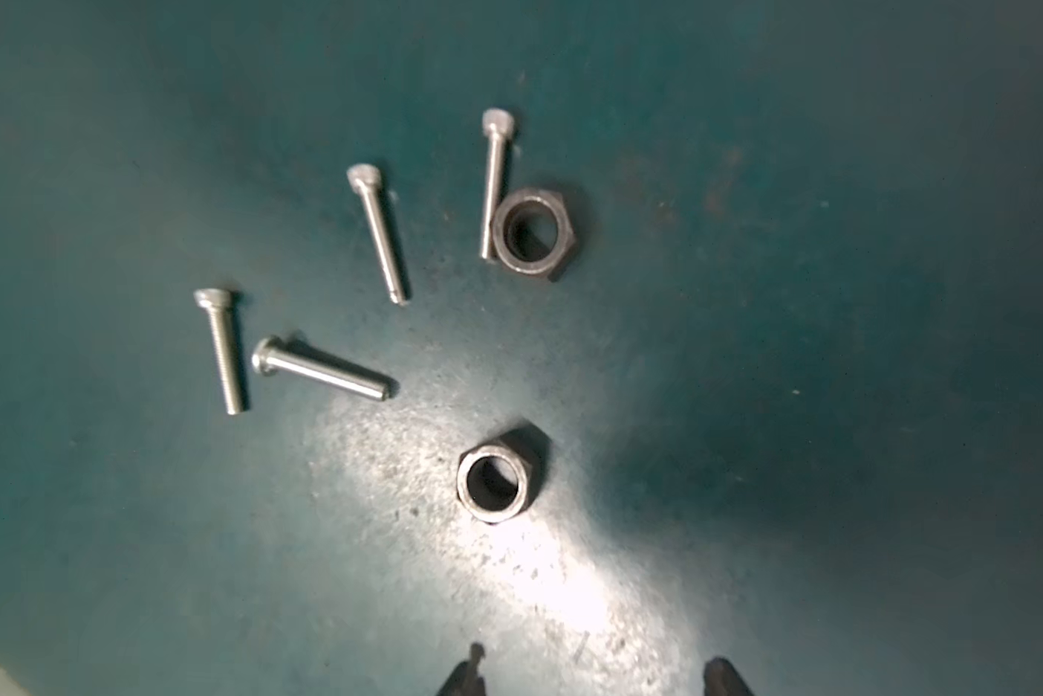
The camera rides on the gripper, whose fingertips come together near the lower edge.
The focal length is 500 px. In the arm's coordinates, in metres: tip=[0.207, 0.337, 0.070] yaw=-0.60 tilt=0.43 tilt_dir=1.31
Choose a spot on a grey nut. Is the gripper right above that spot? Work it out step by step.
Grey nut: at (530, 201)
Where the gripper would land: (607, 575)
Error right in the image ≈ -0.018 m
Error up in the image ≈ 0.098 m
Image right, in the arm's axes = (cos(yaw), sin(yaw)) = (cos(-0.60), sin(-0.60)) = (0.825, -0.565)
Image up, in the arm's axes = (-sin(yaw), cos(yaw)) = (0.565, 0.825)
Move = error right × image right + error up × image up = -0.018 × (0.825, -0.565) + 0.098 × (0.565, 0.825) = (0.041, 0.091) m
Goal = tip + move = (0.207, 0.337) + (0.041, 0.091) = (0.248, 0.428) m
Length of the move = √(0.041² + 0.091²) = 0.100 m
Lined up (within 0.02 m)? 0.100 ≥ 0.02, so no
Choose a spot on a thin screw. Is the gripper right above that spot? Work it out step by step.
Thin screw: at (367, 179)
Where the gripper would land: (607, 575)
Error right in the image ≈ -0.067 m
Error up in the image ≈ 0.107 m
Image right, in the arm's axes = (cos(yaw), sin(yaw)) = (cos(-0.60), sin(-0.60)) = (0.825, -0.565)
Image up, in the arm's axes = (-sin(yaw), cos(yaw)) = (0.565, 0.825)
Move = error right × image right + error up × image up = -0.067 × (0.825, -0.565) + 0.107 × (0.565, 0.825) = (0.005, 0.126) m
Goal = tip + move = (0.207, 0.337) + (0.005, 0.126) = (0.212, 0.463) m
Length of the move = √(0.005² + 0.126²) = 0.126 m
Lined up (within 0.02 m)? 0.126 ≥ 0.02, so no
